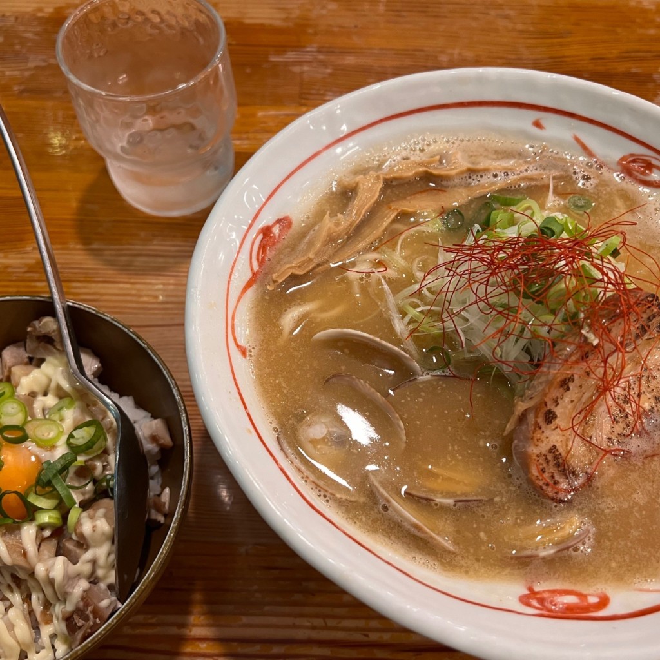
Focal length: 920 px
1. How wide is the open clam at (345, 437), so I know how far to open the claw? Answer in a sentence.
The real-world width of the open clam at (345, 437) is close to 4.2 cm.
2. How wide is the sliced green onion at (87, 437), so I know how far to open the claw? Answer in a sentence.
The real-world width of the sliced green onion at (87, 437) is close to 1.5 cm.
